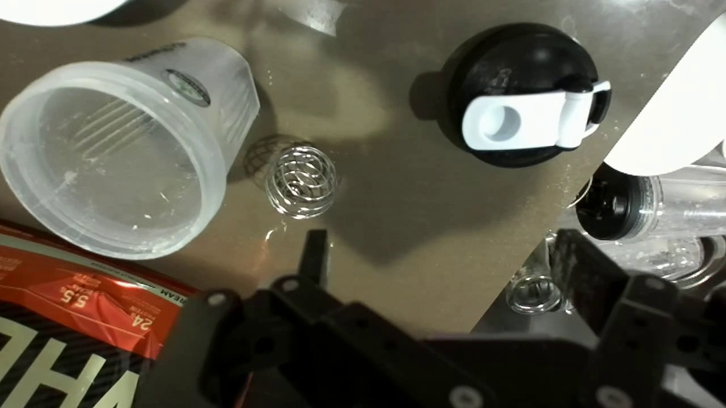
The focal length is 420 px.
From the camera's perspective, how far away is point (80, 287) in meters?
0.324

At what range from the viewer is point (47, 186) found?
0.198 m

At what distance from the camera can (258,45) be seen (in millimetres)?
277

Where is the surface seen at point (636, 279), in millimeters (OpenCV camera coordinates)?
(78, 22, 121)

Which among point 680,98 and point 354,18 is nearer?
point 354,18

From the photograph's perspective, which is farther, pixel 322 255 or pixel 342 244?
pixel 342 244

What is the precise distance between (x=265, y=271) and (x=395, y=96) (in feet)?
0.663

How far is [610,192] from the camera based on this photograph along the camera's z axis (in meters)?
0.465

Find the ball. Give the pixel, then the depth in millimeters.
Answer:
(301, 182), 332 millimeters

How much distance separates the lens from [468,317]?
0.409 m

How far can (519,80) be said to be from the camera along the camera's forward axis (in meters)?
0.252

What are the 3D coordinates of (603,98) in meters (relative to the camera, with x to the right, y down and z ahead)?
(0.152, -0.068, 0.266)

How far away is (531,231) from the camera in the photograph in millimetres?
351

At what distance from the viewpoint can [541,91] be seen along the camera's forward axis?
0.250m

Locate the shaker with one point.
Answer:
(223, 90)

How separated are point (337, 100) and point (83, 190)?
0.164 m

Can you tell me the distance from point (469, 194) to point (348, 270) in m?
0.130

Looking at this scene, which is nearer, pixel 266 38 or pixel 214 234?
pixel 266 38

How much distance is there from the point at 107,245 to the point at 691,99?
0.469m
